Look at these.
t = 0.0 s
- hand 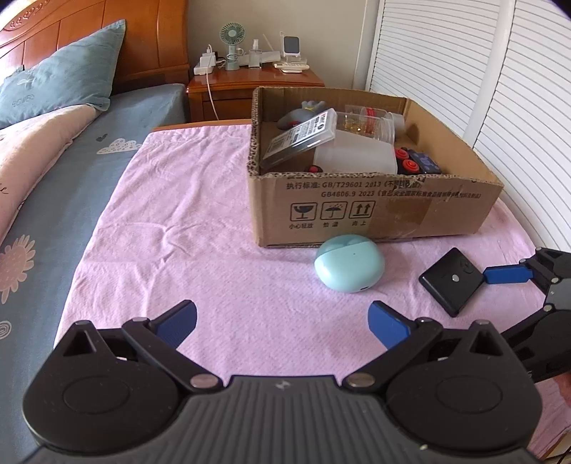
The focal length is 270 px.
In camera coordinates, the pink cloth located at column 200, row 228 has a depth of ten inches.
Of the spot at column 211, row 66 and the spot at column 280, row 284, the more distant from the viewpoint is the spot at column 211, row 66.
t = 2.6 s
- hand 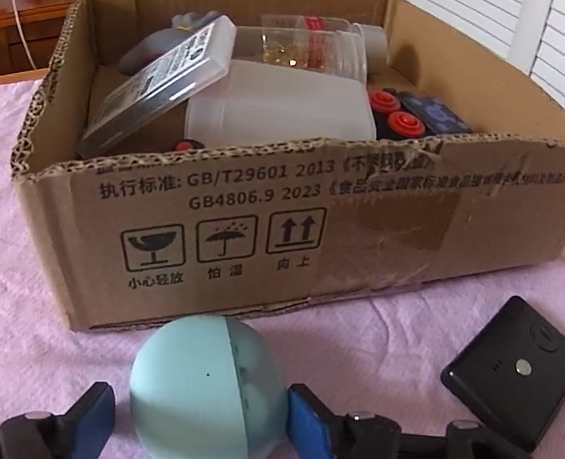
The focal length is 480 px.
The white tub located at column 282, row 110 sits eight inches from the camera.
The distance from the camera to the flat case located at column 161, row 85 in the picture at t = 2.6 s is eight inches.
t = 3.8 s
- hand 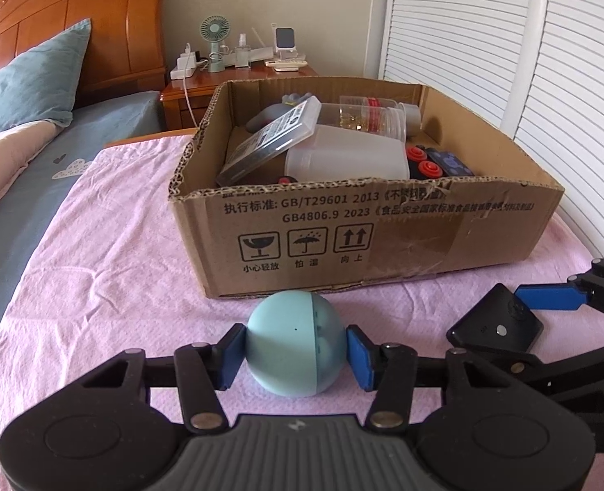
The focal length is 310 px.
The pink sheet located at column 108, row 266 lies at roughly eight inches from the camera.
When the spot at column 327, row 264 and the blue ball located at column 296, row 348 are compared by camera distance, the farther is the spot at column 327, row 264.
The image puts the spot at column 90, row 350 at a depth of six inches.
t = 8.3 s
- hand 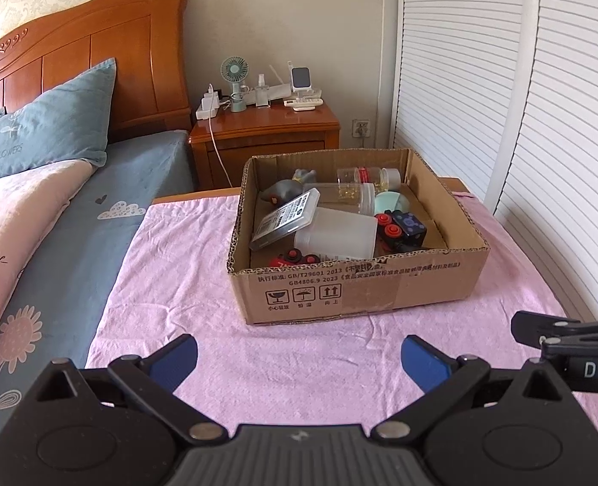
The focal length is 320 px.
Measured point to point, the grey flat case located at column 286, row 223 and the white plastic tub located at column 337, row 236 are two inches apart.
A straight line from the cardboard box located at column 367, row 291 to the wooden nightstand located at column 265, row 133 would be thirty inches long.
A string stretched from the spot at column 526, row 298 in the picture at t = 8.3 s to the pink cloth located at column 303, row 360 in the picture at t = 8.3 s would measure eleven inches.
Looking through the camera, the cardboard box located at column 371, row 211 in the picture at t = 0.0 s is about eight inches away.
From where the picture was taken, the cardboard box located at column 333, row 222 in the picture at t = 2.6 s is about seven inches away.
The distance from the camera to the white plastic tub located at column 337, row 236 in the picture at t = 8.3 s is thirteen inches.
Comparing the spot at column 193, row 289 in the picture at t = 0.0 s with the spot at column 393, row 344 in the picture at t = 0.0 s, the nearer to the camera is the spot at column 393, row 344 in the picture at t = 0.0 s.
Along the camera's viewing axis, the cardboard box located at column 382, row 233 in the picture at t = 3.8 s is six inches out.
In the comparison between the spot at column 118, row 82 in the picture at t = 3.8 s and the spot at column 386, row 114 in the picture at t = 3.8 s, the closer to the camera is the spot at column 386, row 114 in the picture at t = 3.8 s.
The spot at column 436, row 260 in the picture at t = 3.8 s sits seven inches from the camera.
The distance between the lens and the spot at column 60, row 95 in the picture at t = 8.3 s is thirty inches.
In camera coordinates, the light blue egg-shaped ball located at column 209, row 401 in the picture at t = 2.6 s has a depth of five inches.
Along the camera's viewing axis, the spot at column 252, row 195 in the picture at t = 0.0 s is seven inches out.
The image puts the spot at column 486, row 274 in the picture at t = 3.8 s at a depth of eight inches.
